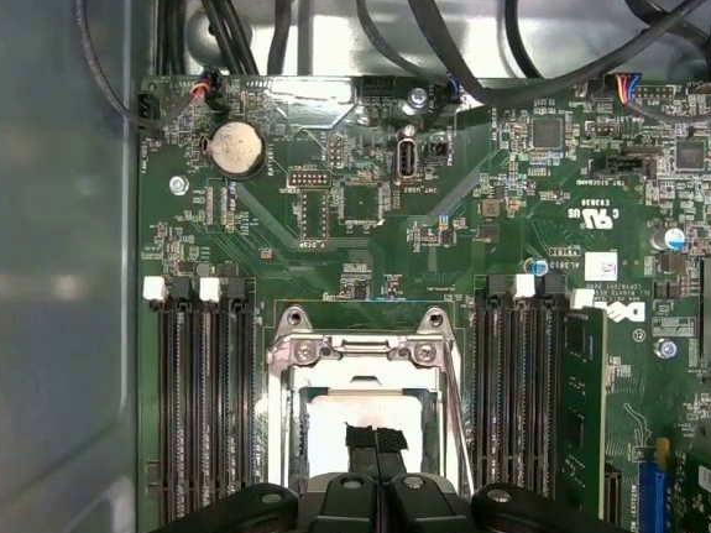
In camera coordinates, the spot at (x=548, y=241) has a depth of 199 mm.
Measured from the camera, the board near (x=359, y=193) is 197 mm away.
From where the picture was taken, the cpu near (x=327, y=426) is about 189 mm away.
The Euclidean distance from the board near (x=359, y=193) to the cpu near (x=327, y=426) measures 92 mm.
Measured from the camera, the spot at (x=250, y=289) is 196 mm away.
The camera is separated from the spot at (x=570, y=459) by 186 mm.
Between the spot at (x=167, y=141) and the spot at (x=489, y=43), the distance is 142 mm.
